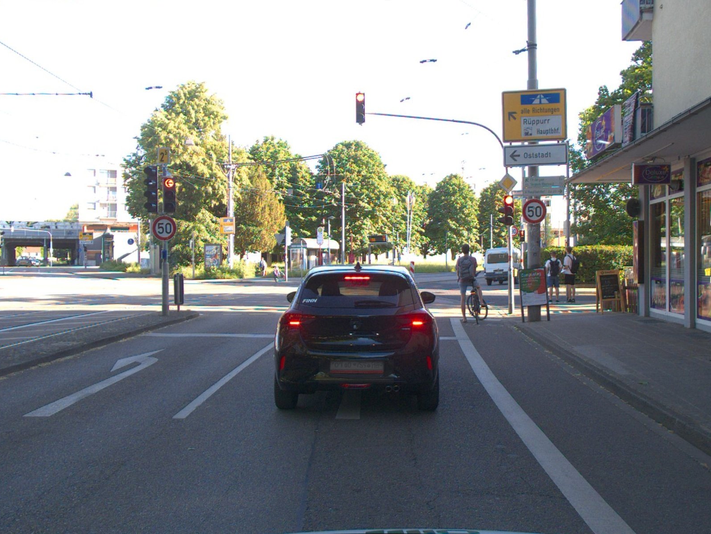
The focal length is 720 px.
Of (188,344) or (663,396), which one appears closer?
(663,396)

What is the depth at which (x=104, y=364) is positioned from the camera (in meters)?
10.5

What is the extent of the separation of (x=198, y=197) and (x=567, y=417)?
54863 millimetres

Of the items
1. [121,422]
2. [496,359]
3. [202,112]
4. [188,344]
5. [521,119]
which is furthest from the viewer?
[202,112]

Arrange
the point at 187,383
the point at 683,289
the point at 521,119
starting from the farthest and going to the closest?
1. the point at 521,119
2. the point at 683,289
3. the point at 187,383

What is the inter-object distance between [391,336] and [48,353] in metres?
6.06

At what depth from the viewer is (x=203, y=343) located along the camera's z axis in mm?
12904

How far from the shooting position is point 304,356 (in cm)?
705

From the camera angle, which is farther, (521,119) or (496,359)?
(521,119)

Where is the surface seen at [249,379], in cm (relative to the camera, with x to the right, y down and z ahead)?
(-134, 137, 921)

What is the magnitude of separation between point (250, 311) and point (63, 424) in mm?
14049

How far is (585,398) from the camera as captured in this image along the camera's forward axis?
7948mm

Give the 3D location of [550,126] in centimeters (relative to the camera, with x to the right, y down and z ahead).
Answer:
(475, -326, 1724)

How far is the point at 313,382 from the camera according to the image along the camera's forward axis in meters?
6.97

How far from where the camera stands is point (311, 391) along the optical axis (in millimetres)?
7377

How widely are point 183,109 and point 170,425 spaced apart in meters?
55.9

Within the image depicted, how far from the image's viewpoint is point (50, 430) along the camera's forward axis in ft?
21.2

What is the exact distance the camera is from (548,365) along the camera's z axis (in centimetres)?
1033

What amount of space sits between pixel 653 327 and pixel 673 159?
329 cm

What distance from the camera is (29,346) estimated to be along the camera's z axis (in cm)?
1157

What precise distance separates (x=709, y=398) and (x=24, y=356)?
8863mm

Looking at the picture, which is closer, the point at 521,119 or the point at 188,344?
the point at 188,344

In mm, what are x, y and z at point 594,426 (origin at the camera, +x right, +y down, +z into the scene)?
(2274, 1443, 6742)
